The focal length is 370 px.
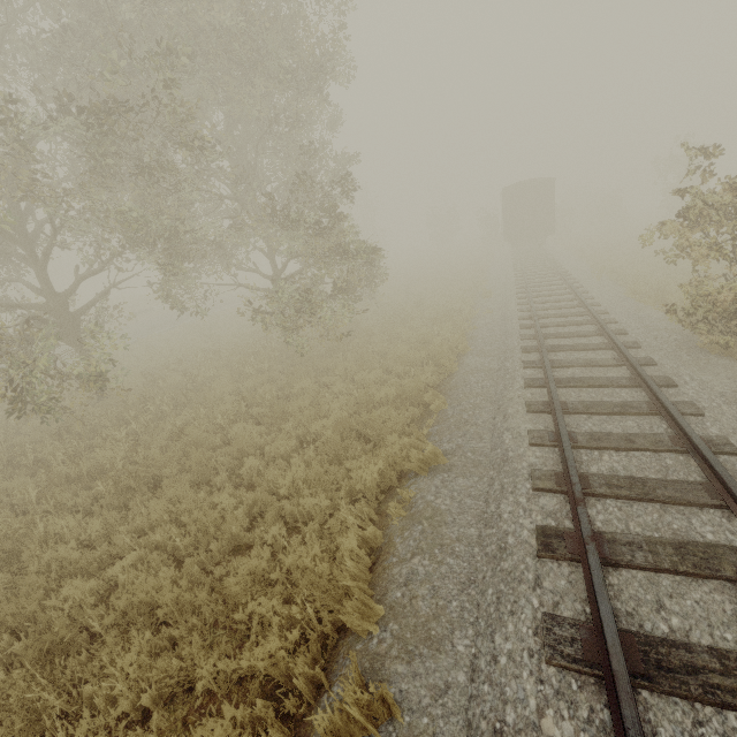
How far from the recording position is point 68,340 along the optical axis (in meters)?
11.5

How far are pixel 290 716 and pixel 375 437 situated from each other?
420 centimetres

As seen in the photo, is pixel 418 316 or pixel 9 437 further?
pixel 418 316

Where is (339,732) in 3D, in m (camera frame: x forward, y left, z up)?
(2.87, 0.23, -2.84)

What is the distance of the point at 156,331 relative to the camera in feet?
79.3

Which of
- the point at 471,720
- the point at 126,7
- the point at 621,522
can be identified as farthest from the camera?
the point at 126,7

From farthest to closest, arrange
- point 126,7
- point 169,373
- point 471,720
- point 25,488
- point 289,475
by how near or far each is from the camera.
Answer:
1. point 169,373
2. point 126,7
3. point 25,488
4. point 289,475
5. point 471,720

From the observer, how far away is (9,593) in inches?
208

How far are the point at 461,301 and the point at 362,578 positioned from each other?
13.5 m

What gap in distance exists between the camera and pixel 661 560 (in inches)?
139

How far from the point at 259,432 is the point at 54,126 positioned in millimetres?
7709

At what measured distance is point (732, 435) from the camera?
511cm

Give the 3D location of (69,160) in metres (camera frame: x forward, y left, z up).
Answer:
(11.28, 9.15, 6.36)

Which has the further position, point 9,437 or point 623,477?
point 9,437

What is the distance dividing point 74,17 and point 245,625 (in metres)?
15.7

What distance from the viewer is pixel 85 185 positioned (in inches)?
335

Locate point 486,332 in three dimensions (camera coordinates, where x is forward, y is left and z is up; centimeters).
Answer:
(1182, -379, 116)

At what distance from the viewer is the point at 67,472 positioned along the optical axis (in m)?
7.77

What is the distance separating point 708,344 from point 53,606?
1329cm

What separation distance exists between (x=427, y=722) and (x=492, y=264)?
2749 centimetres

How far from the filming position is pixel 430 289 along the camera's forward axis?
71.6 feet

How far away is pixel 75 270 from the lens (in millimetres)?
11414

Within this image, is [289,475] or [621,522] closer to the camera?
[621,522]
